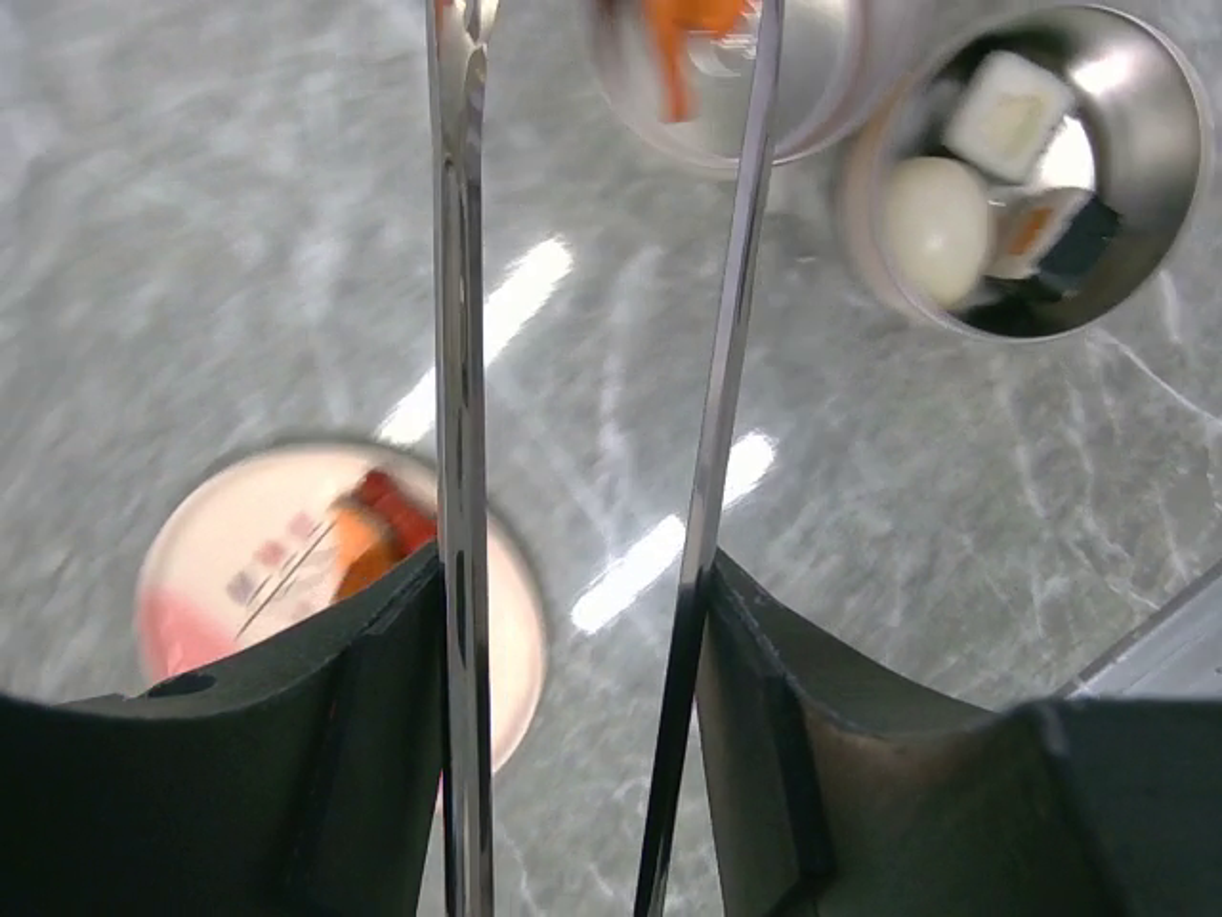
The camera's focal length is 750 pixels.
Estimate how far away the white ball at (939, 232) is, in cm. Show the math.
Physical size ~ 4.3 cm
Endpoints: (884, 232), (991, 232)
Size in pixels = 991 - 884 = 107 px
Depth = focal length * physical size / size in pixels = 750 * 4.3 / 107 = 30.1 cm
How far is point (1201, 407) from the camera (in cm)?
34.6
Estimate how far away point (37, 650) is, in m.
0.404
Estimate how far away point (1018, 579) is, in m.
0.372
